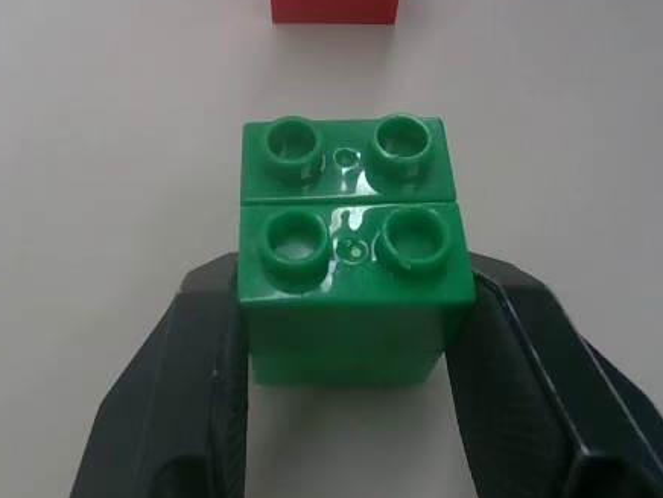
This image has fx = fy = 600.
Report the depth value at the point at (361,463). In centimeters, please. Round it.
10
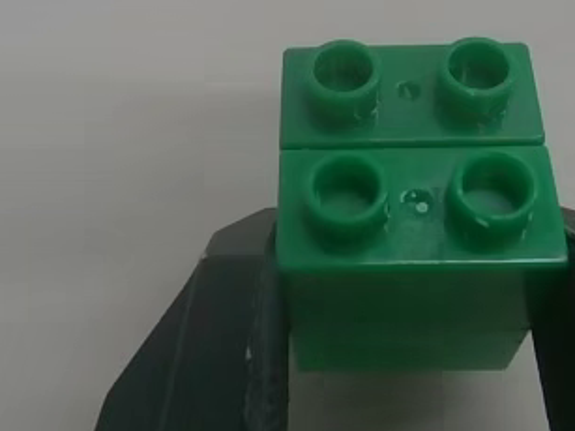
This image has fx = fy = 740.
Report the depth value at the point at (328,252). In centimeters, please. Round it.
8
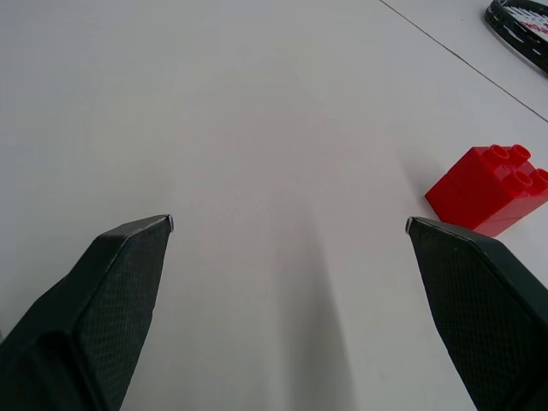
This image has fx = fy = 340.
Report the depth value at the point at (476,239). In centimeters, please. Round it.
7
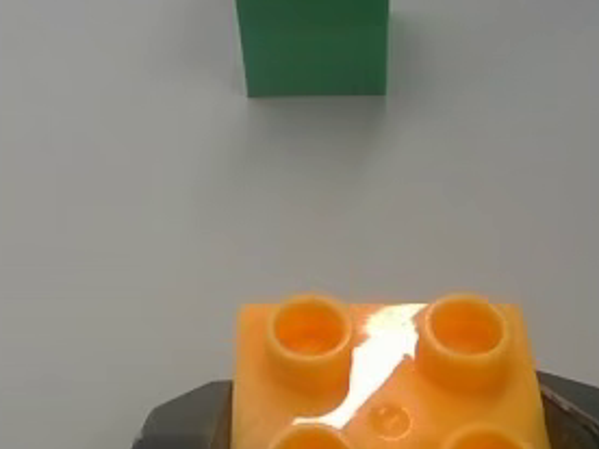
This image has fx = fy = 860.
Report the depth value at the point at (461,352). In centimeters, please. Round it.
8
